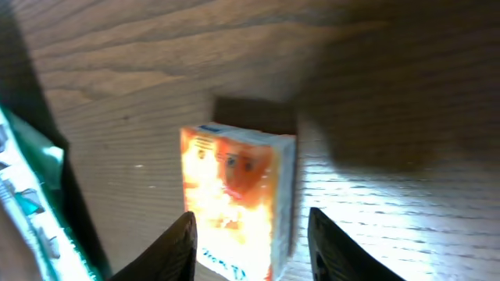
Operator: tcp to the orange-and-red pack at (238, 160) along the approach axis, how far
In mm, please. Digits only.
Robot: 19
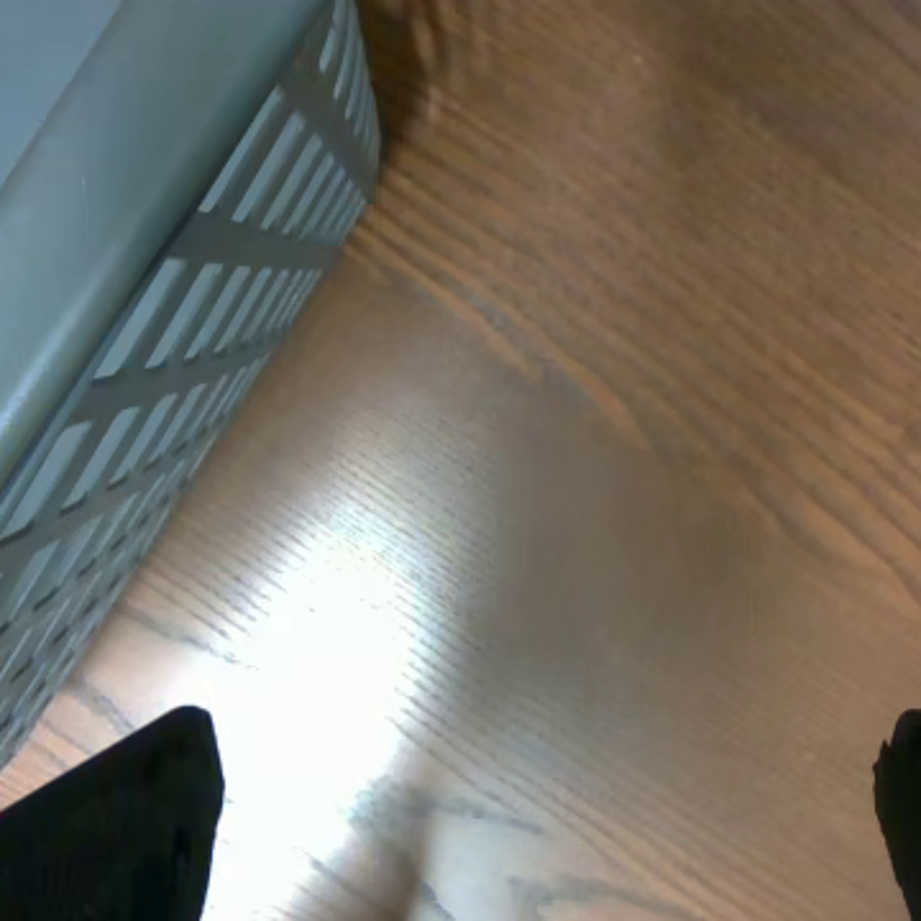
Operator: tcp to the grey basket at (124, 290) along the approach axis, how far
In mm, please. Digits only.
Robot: 42
